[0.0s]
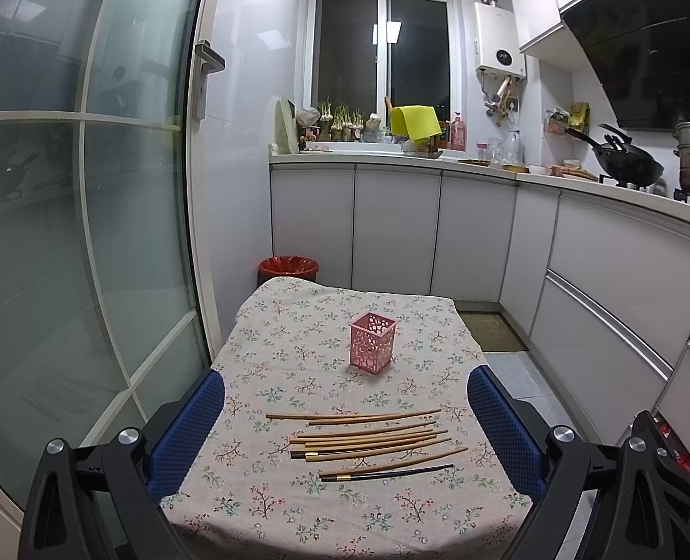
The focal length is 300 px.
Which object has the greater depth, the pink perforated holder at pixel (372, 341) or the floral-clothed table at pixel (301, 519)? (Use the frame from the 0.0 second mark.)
The pink perforated holder.
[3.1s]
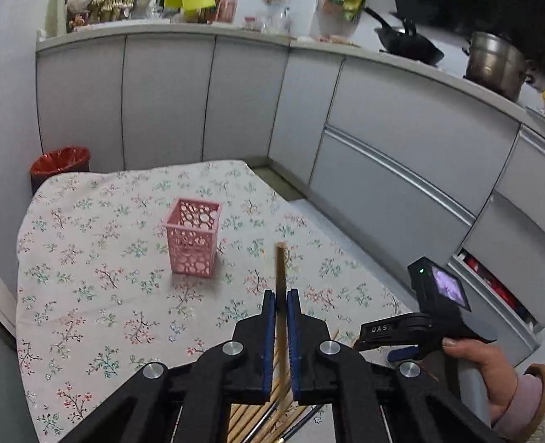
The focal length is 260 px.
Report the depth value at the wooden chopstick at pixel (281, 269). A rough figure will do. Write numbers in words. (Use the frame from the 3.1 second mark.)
One hundred twenty-nine millimetres.
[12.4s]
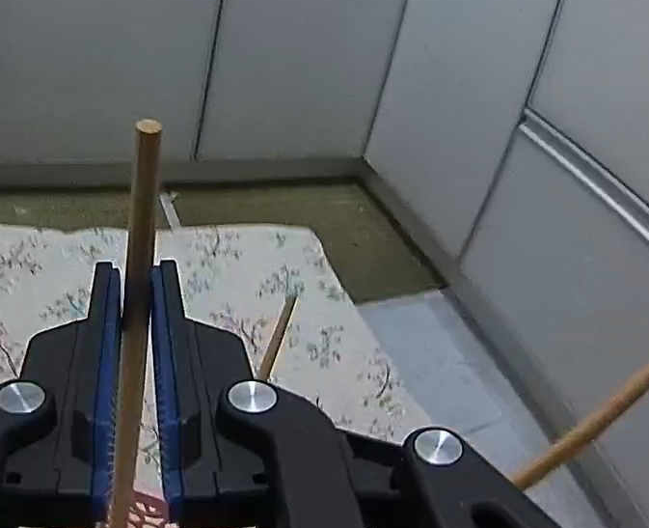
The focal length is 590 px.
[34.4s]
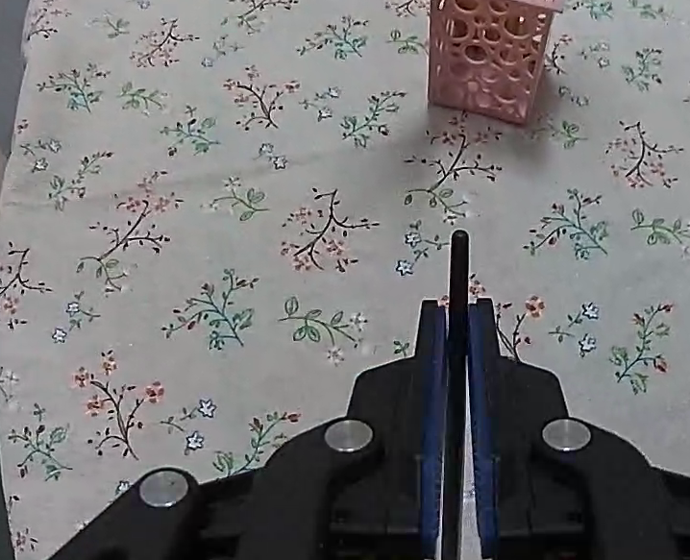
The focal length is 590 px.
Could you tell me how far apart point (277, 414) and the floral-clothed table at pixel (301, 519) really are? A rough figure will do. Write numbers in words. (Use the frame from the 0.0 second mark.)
Two hundred fifteen millimetres.
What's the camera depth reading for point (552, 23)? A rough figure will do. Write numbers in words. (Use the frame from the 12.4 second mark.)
Eight hundred fifty-two millimetres.
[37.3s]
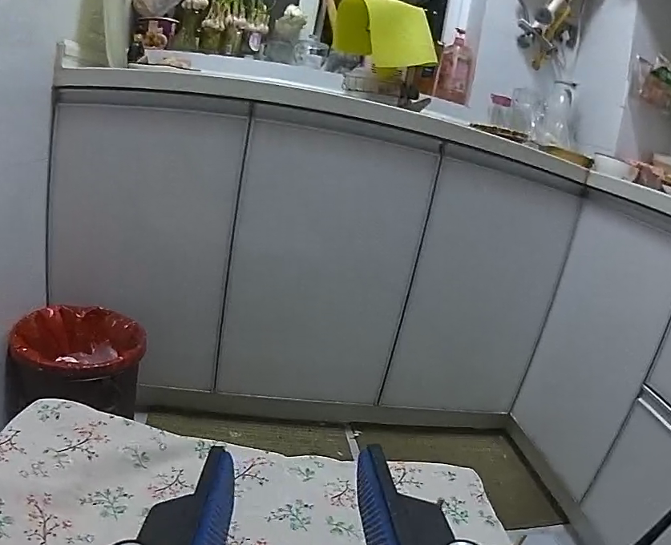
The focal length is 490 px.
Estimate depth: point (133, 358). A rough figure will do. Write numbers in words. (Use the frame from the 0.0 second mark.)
Three hundred seventy millimetres.
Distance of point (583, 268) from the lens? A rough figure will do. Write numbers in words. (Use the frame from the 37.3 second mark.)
One thousand one hundred one millimetres.
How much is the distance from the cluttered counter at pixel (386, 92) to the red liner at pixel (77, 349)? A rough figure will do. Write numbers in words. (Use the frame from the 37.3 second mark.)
One thousand seventy-five millimetres.
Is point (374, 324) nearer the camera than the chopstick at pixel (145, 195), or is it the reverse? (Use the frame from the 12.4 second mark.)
The chopstick at pixel (145, 195).
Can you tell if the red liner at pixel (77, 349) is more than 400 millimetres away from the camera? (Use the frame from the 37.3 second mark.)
Yes.
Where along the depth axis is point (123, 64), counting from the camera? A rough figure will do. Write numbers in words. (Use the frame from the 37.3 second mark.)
One thousand sixty-five millimetres.
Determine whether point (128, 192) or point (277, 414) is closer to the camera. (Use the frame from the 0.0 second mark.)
Point (128, 192).
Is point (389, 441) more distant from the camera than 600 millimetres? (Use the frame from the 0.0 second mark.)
No.
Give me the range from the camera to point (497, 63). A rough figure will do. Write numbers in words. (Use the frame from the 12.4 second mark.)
Nine hundred seventy millimetres.
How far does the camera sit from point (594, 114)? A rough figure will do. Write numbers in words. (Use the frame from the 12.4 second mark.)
Eight hundred nineteen millimetres.
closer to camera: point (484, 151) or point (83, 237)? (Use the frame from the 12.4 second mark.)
Point (83, 237).
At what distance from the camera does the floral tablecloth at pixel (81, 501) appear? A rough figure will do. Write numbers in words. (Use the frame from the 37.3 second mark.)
Four hundred twenty-five millimetres.
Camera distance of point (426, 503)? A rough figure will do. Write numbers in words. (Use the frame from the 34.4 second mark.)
Seventy millimetres.
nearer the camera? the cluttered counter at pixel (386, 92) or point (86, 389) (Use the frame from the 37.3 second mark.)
Point (86, 389).
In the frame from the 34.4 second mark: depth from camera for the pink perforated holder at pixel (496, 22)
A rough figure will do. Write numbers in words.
Two hundred ninety-three millimetres.
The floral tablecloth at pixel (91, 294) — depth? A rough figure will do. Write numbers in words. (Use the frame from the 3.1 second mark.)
Three hundred eighteen millimetres.
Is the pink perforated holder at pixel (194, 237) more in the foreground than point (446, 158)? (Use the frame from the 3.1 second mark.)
Yes.
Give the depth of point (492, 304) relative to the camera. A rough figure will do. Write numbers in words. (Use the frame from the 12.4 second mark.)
One thousand sixty-eight millimetres.
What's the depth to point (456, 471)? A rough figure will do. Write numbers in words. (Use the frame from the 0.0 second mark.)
Three hundred seventy-four millimetres.
